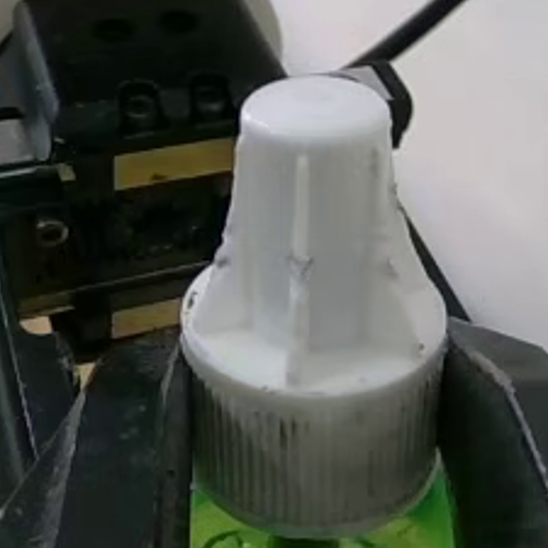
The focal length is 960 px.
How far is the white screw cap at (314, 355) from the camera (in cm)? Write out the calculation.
Actual span ≈ 4.4 cm
Edge pixels: (314, 79), (314, 537)
Apparent span = 537 − 79 = 458 px
Depth = focal length × actual span / apparent span = 960 × 4.4 / 458 = 9.2 cm
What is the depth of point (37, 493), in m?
0.07
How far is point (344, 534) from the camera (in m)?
0.09
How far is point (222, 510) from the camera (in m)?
0.10
